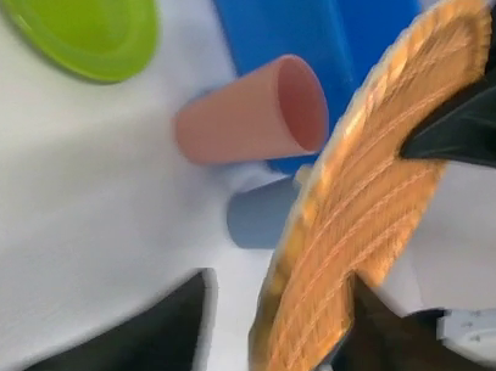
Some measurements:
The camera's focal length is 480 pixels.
To centre the tan plate near 363,200 in the frame, would a right or left pan of the camera help?
=> right
Is the strip of image to the left of the tan plate near 363,200 wider than the strip to its right?
=> yes
